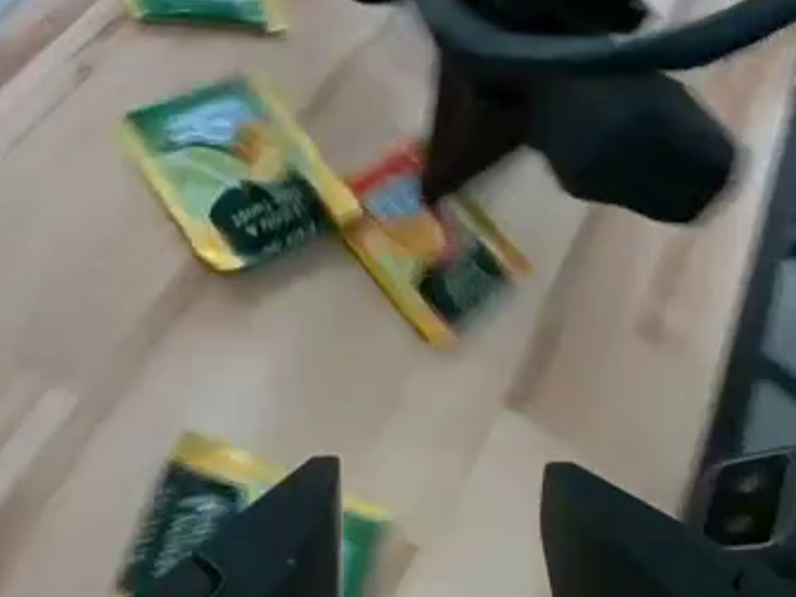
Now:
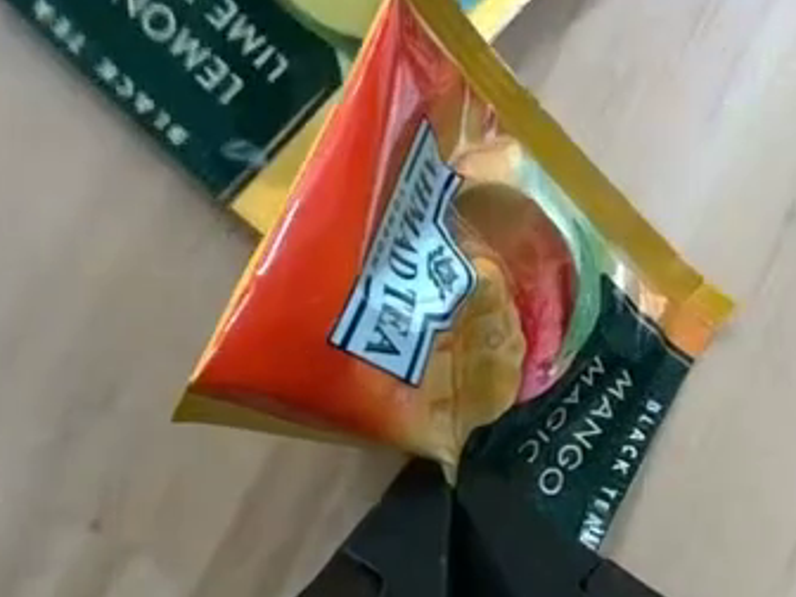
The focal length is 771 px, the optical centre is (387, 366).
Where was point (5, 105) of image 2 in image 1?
[12, 218]
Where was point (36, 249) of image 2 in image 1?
[19, 268]
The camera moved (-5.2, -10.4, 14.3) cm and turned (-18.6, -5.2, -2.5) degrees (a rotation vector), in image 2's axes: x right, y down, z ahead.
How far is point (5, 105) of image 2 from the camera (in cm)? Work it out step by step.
In image 1: (12, 218)
Lens distortion: small
With the camera's turn undone = (12, 218) rotated by (18.6, 5.2, 2.5) degrees = (67, -74)
Parallax in y = -74 - 105 = -179 px
Pixels from centre = -74 - 366 = -440 px
Depth = (focal length · move down - pixels from centre · move ahead) / parallax = (771 · (-10.4) - (-440) · 14.3) / (-179) = (-8018.4 - (-6292)) / (-179) = -1726.4 / (-179) = 9.6 cm
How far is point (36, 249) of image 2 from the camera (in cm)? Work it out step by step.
In image 1: (19, 268)
Lens distortion: small
With the camera's turn undone = (19, 268) rotated by (18.6, 5.2, 2.5) degrees = (80, -14)
Parallax in y = -14 - 249 = -263 px
Pixels from centre = -14 - 366 = -380 px
Depth = (focal length · move down - pixels from centre · move ahead) / parallax = (771 · (-10.4) - (-380) · 14.3) / (-263) = (-8018.4 - (-5434)) / (-263) = -2584.4 / (-263) = 9.8 cm
